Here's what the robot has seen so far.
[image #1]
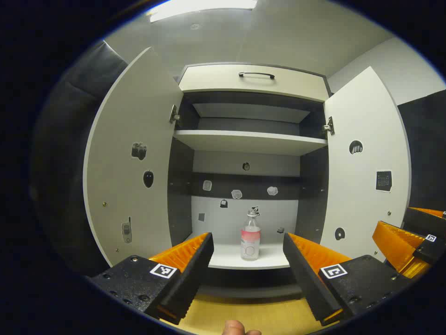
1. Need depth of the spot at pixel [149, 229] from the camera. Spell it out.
twenty-eight centimetres
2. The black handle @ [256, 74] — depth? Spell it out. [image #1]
thirty-eight centimetres
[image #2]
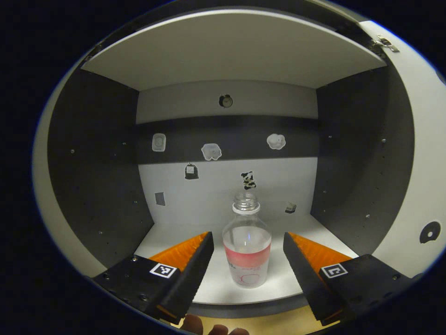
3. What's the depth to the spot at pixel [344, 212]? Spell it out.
twenty-three centimetres
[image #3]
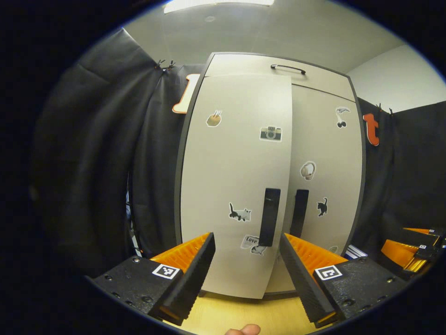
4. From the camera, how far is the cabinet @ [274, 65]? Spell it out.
thirty-four centimetres
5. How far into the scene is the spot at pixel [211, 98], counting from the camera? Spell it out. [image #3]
thirty-four centimetres
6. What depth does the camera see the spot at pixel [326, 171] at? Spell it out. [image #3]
thirty centimetres
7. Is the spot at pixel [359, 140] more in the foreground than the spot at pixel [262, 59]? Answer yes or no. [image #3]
yes
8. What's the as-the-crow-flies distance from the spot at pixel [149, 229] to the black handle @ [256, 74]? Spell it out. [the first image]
fifty-seven centimetres
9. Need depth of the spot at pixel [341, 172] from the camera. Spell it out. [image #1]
twenty-eight centimetres
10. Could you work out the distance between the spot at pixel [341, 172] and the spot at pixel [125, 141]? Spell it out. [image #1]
forty-eight centimetres
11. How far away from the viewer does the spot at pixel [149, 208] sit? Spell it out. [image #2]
thirty-nine centimetres
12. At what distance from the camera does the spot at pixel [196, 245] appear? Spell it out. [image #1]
twelve centimetres
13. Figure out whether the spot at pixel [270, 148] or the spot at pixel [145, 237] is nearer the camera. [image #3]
the spot at pixel [270, 148]
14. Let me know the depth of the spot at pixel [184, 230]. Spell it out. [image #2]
thirty-seven centimetres
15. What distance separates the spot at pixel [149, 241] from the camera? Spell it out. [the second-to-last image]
thirty-one centimetres
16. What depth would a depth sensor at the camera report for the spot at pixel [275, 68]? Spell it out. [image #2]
twenty-three centimetres
